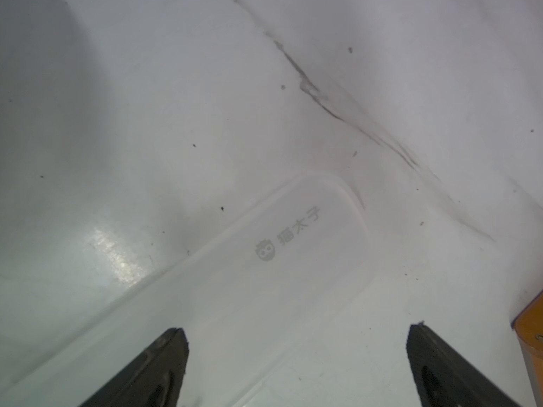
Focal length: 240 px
**How far is the spot at pixel column 410, row 196 from me, looking through this camera? In centimeters, please.**
16 cm

**How far is the spot at pixel column 354, row 54 from me, looking through this camera? In centimeters, please.**
14 cm

**How far is the spot at pixel column 8, row 183 from me, looking through this camera? In centimeters, please.**
11 cm

**How far is the spot at pixel column 440, row 69 from me, looking through this camera? In centimeters, please.**
15 cm

**How far is the spot at pixel column 250, row 52 from me, looking through this camera? In centimeters, please.**
12 cm

**How far is the spot at pixel column 184, row 262 from me, looking through this camera? In centimeters, please.**
13 cm

**If I'm looking through this camera, how far away is the spot at pixel column 190, row 322? In centimeters, please.**
13 cm

**Measure the spot at pixel column 440, row 69 to the spot at pixel column 8, row 183, straight line. In centimeters, please.**
24 cm

